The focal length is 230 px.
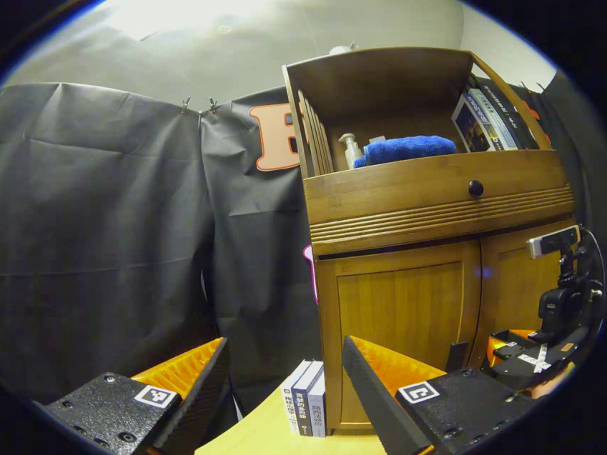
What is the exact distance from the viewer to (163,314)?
0.47 m

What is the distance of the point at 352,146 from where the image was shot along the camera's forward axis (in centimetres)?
60.9

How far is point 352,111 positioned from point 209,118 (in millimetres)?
618

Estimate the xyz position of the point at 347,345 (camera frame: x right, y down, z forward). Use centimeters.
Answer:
(3.2, 9.1, 13.6)

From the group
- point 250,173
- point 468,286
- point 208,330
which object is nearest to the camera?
point 468,286

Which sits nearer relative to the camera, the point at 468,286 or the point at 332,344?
the point at 468,286

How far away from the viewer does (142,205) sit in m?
0.52

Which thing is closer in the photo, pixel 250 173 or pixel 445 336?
pixel 445 336

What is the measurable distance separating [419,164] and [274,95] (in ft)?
2.55

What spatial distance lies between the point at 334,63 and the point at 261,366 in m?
1.10

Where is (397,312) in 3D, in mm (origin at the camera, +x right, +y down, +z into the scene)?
(155, 155, 327)

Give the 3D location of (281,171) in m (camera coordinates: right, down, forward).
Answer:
(-0.076, -0.229, 0.788)

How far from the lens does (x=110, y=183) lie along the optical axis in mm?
446

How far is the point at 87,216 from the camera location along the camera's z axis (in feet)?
1.24

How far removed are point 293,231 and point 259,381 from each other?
63.9 centimetres

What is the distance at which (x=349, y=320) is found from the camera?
350 mm

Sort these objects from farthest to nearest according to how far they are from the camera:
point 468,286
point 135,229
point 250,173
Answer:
1. point 250,173
2. point 135,229
3. point 468,286

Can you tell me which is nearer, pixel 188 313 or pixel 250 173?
pixel 188 313

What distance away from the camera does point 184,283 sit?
54.9 centimetres

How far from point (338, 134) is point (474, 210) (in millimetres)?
582

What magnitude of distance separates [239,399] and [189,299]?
49.7 centimetres

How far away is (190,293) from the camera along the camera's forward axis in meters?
0.56

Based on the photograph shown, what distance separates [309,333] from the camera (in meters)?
0.70
